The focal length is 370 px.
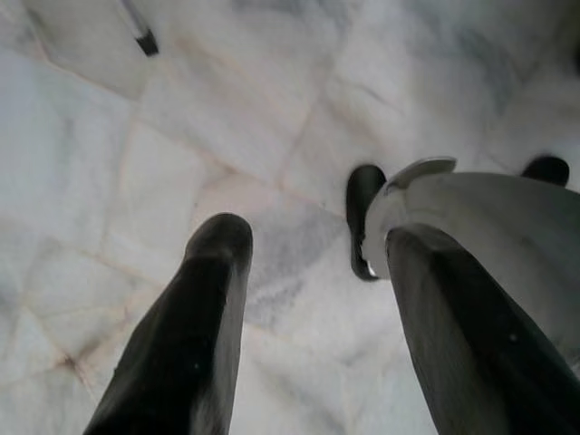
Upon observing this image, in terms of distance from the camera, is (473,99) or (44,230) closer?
(473,99)

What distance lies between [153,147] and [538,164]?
2.096ft

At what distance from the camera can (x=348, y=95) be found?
0.595 metres

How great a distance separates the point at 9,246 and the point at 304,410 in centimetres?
62.5

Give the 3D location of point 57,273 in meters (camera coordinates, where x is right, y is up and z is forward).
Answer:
(-0.436, -0.101, 0.676)

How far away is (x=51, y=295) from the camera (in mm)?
684

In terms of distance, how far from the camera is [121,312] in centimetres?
67.9

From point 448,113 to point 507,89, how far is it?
98 mm

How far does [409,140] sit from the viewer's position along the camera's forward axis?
23.61 inches

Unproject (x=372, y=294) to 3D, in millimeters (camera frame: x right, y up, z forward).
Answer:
(138, -132, 641)

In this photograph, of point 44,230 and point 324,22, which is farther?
point 44,230

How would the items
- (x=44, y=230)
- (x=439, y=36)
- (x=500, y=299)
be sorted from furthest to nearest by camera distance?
(x=44, y=230)
(x=439, y=36)
(x=500, y=299)

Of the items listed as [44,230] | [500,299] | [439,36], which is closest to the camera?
[500,299]

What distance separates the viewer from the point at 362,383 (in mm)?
670

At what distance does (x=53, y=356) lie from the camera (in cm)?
70.3

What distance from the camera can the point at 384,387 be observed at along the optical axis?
0.668 m

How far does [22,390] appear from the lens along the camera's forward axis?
72.0 cm

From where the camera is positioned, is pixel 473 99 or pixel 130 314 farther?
pixel 130 314

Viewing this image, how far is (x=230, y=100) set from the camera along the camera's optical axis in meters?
0.606

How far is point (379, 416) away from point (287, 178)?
0.468 metres

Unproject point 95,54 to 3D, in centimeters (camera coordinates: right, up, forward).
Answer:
(-32.9, 27.2, 60.7)

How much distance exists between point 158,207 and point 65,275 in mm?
225

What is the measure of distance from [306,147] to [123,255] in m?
0.379
